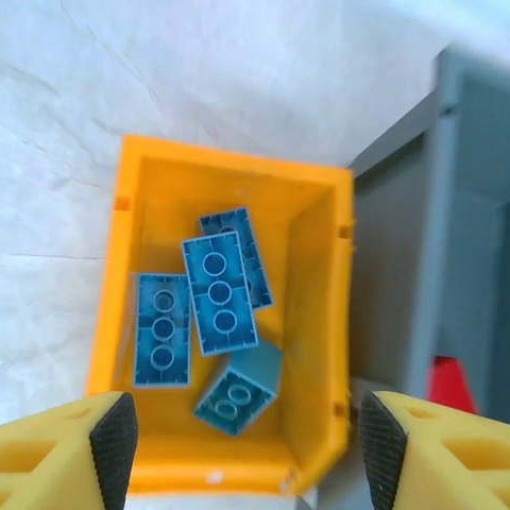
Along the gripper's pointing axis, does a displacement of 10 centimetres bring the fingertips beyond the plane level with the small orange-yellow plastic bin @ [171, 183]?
Nope.
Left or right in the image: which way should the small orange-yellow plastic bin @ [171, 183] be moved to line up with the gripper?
Right.
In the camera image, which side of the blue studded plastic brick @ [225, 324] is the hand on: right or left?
Right.
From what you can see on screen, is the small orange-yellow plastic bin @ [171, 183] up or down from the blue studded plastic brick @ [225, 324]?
Up.
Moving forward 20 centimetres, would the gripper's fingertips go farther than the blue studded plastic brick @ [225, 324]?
Yep.
